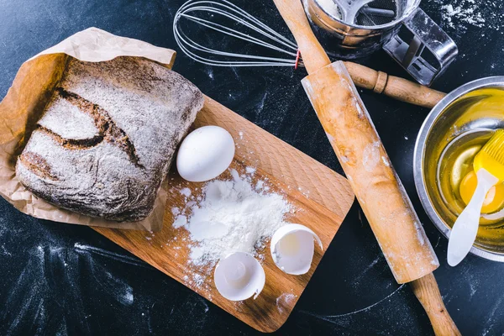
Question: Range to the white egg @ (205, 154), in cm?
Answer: 58.6 centimetres.

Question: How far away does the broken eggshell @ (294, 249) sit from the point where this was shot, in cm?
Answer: 60.6 centimetres.

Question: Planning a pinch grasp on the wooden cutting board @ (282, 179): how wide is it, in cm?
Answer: 17.2 centimetres.

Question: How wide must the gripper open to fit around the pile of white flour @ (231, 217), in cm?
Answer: 9.4 centimetres.

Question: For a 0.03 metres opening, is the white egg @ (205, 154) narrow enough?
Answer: No.

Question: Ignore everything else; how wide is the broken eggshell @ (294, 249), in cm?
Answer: 4.5 centimetres.

